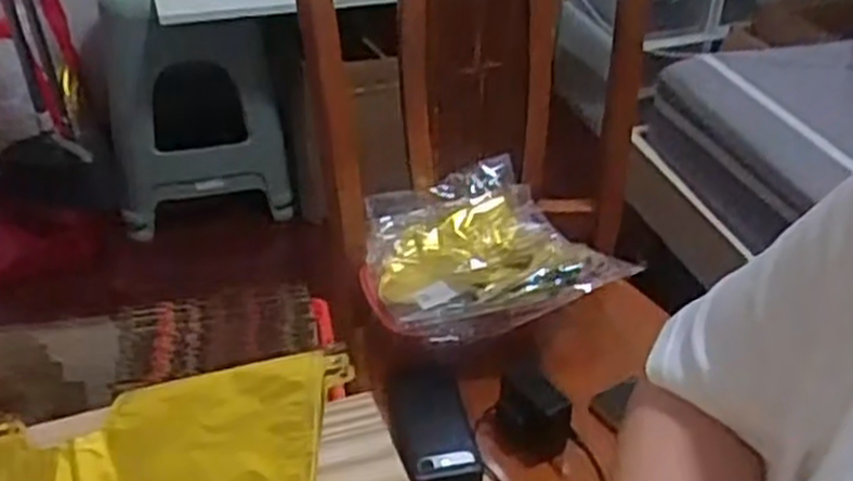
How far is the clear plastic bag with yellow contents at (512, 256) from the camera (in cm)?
100.9
